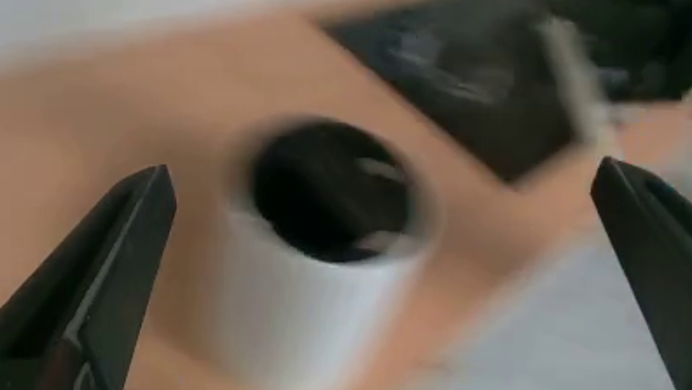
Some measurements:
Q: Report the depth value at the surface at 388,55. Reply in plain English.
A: The camera is 914 millimetres from the surface at 388,55.
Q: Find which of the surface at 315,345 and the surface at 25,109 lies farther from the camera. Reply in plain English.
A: It would be the surface at 25,109.
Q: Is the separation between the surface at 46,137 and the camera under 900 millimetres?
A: yes
